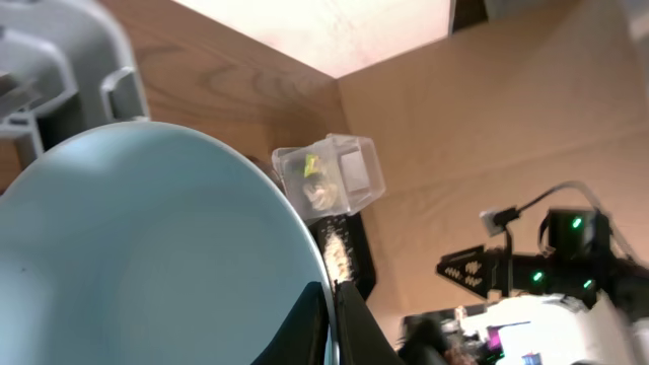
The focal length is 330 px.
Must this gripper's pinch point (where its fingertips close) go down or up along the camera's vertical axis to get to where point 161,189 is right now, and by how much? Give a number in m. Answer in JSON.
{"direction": "up", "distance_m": 0.032}

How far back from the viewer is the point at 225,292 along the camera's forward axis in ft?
0.38

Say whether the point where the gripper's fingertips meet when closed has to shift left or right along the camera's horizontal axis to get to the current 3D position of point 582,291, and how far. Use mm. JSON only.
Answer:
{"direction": "right", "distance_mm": 345}

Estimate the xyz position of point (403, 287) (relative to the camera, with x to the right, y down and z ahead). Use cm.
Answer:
(24.8, 34.1, 107.6)

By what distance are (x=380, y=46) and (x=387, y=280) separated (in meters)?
0.68

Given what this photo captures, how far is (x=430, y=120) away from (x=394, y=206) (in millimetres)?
286

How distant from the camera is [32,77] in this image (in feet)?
0.66

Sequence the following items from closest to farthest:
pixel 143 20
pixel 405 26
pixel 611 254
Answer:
1. pixel 143 20
2. pixel 611 254
3. pixel 405 26

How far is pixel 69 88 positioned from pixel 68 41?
0.03 meters

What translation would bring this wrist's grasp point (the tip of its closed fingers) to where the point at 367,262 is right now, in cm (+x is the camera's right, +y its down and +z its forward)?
(9.6, 15.2, 67.9)

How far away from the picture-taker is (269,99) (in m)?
0.59

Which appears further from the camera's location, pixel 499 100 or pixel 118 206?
pixel 499 100

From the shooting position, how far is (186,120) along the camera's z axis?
1.241 feet

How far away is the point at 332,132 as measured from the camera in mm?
882

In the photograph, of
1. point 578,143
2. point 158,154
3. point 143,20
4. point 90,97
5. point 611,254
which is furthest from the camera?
point 578,143

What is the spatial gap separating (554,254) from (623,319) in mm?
105

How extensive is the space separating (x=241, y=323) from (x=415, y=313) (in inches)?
42.29

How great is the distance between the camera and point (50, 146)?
218 millimetres

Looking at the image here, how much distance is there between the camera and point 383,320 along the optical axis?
87.2cm

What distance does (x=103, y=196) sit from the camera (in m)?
0.12

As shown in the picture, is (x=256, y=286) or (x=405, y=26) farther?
(x=405, y=26)

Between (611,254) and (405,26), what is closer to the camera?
(611,254)

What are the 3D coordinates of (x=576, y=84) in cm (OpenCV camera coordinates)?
(64.7, -25.6, 84.5)

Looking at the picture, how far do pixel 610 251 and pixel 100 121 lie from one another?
57.2 cm

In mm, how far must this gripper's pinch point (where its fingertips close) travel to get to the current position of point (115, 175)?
84

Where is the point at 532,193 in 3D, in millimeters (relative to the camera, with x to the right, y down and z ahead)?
(574, 28, 912)

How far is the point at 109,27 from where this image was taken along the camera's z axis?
0.19 metres
